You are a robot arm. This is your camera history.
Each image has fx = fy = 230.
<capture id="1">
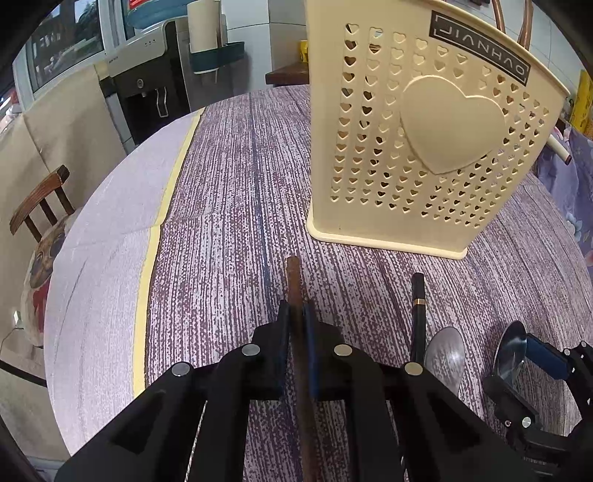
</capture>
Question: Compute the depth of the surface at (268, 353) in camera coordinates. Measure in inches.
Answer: Its depth is about 3.2 inches.

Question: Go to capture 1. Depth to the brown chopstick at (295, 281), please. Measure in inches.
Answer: 5.2 inches, roughly.

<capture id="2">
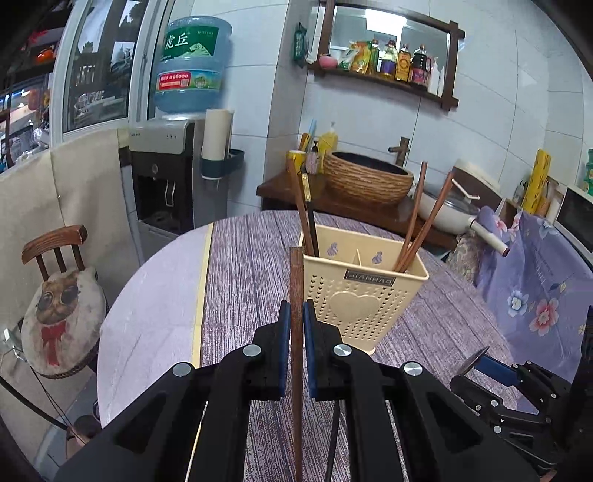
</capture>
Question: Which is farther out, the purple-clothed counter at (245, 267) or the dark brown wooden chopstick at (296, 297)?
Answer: Farther: the purple-clothed counter

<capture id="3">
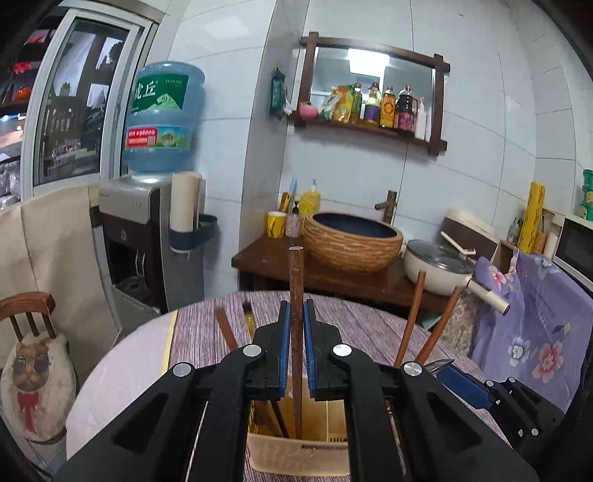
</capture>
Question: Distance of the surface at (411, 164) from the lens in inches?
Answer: The depth is 36.7 inches.

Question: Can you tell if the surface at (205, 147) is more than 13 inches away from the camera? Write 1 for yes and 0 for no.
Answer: 1

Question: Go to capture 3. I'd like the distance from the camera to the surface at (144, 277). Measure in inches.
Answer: It's roughly 25.3 inches from the lens.

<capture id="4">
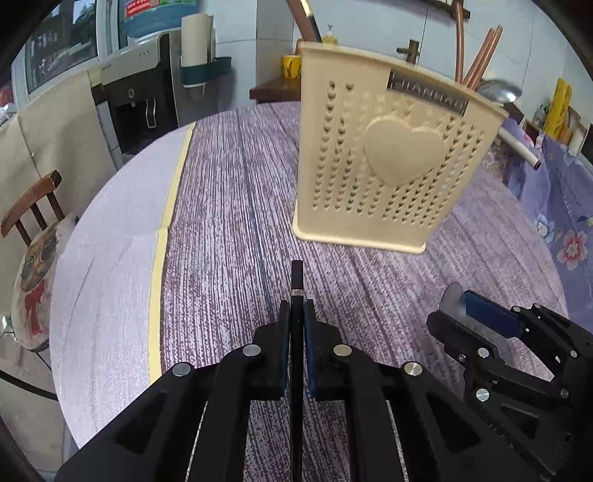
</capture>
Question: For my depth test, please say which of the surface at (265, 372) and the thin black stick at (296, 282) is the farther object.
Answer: My answer is the thin black stick at (296, 282).

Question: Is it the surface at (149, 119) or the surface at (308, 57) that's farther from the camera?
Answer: It's the surface at (149, 119).

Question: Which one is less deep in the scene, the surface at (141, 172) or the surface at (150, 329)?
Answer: Closer: the surface at (150, 329)

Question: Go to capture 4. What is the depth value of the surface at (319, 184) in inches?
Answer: Roughly 6.2 inches from the viewpoint.

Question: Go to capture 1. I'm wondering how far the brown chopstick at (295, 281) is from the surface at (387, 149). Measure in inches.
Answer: Approximately 3.5 inches.

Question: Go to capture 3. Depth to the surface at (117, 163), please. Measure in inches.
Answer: I'd say 25.5 inches.

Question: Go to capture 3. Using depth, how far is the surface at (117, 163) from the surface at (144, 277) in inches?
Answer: About 19.0 inches apart.

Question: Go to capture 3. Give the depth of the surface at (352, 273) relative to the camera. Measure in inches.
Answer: 29.9 inches from the camera.

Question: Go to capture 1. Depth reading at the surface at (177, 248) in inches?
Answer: Close to 6.2 inches.

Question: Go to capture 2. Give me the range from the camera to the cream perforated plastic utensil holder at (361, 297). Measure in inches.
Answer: 9.0 inches, roughly.

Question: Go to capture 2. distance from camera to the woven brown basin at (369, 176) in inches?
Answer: That's 28.4 inches.

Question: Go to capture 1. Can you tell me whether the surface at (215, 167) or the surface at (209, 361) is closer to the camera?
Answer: That would be the surface at (209, 361).

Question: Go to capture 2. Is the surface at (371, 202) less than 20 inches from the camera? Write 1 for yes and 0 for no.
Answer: 0

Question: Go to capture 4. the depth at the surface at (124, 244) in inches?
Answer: 7.2 inches.

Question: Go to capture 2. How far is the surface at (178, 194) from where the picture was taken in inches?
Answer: Around 27.3 inches.

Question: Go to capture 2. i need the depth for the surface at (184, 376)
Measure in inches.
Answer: Estimated at 2.4 inches.

